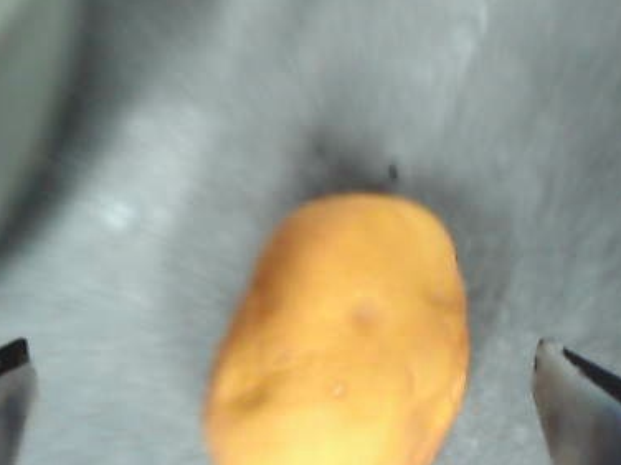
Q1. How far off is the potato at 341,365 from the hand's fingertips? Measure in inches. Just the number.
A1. 1.8

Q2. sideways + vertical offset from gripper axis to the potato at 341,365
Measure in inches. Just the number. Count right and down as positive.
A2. (0.5, 0.9)

